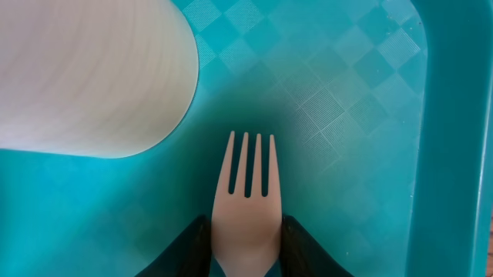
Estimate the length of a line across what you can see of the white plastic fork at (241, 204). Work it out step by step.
Physical size ≈ 2.3 cm
Edge pixels: (214, 203), (281, 206)
Apparent size = √((281 − 214)² + (206 − 203)²) = 67 px
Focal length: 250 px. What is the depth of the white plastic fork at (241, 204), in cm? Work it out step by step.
Distance from the camera = focal length × physical size ÷ apparent size = 250 × 2.3 ÷ 67 = 8.6 cm
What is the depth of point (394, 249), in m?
0.096
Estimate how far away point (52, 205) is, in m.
0.107
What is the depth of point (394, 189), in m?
0.097
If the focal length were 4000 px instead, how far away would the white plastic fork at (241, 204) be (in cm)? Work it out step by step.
Distance from the camera = focal length × physical size ÷ apparent size = 4000 × 2.3 ÷ 67 = 137.3 cm
